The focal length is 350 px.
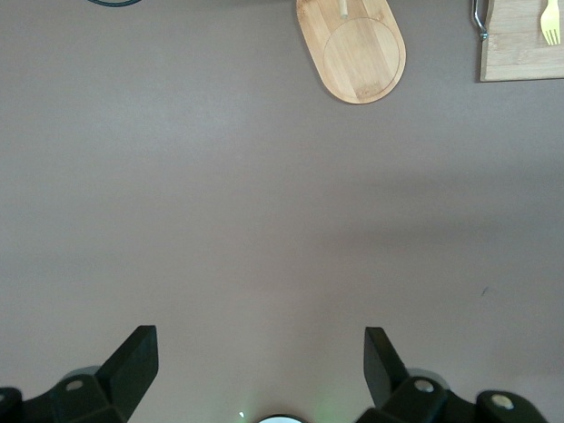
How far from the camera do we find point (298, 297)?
644 millimetres

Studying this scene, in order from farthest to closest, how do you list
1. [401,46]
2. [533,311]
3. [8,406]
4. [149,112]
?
[533,311] > [149,112] > [401,46] > [8,406]

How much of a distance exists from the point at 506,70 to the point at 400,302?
1.373 ft

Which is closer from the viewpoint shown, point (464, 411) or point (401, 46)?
point (464, 411)

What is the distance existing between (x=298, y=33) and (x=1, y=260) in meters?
0.676

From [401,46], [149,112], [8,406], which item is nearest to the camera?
[8,406]

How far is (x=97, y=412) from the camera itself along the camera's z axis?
8.7 cm

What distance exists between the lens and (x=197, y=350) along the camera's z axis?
2.212 ft

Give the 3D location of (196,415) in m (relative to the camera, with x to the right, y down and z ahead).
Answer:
(-0.173, 0.412, 0.703)

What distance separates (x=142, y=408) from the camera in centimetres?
70.6

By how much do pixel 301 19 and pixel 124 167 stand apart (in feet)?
1.255

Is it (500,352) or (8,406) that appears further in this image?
(500,352)

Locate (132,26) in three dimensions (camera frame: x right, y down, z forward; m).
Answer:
(-0.242, -0.299, 0.567)

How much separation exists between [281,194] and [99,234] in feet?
1.114

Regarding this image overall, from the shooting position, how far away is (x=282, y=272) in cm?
63.7

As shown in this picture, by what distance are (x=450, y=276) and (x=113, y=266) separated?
0.614 m

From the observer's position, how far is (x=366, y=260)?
24.63 inches

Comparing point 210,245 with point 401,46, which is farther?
point 210,245

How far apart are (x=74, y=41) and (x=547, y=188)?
0.825m

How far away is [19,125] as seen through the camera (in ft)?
1.986

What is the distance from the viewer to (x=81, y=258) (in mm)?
648

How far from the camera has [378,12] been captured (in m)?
0.540

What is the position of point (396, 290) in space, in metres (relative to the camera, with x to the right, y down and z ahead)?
(0.207, 0.142, 0.634)
